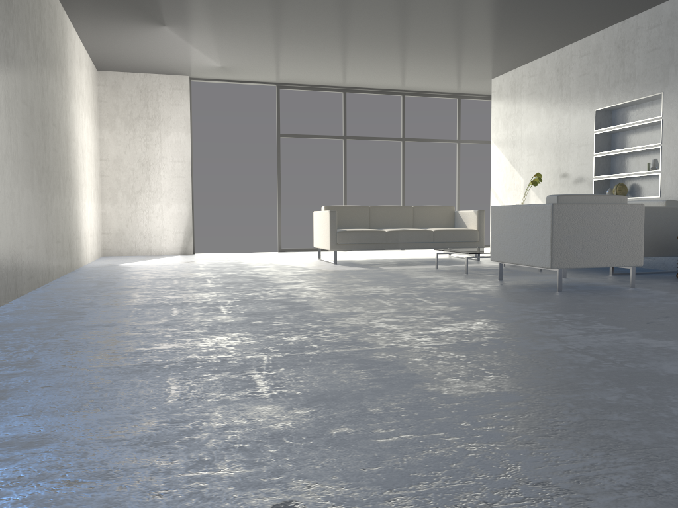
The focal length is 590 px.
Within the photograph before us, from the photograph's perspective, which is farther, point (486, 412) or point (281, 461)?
point (486, 412)

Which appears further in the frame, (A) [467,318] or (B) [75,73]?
(B) [75,73]

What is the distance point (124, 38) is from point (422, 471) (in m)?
6.54

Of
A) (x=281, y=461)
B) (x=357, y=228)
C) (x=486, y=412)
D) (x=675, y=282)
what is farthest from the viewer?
(x=357, y=228)

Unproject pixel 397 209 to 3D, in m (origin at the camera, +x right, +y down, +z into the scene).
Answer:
(0.72, -0.55, 7.22)

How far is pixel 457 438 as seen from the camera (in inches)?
52.4

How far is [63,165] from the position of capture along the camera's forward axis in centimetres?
537

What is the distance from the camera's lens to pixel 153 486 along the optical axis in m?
1.10

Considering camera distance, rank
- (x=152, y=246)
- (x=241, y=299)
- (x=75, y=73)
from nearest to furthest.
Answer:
(x=241, y=299) → (x=75, y=73) → (x=152, y=246)

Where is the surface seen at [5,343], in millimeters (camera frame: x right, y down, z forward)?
(-1350, 363, 2377)

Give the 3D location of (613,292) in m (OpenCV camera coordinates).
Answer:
(1.84, 0.25, 3.93)

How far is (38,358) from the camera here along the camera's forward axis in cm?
211

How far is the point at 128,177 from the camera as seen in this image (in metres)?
8.05

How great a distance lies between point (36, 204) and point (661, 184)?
5423 mm

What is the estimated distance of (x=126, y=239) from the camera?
809 cm

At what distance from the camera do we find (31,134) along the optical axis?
13.8 ft

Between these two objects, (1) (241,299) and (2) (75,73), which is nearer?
(1) (241,299)

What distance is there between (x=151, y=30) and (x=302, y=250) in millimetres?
3838

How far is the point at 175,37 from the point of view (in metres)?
6.45

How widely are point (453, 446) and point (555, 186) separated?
6.40 m

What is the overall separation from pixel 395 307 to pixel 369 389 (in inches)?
63.4

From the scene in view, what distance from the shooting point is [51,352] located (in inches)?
86.9

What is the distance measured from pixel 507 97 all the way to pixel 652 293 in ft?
16.0
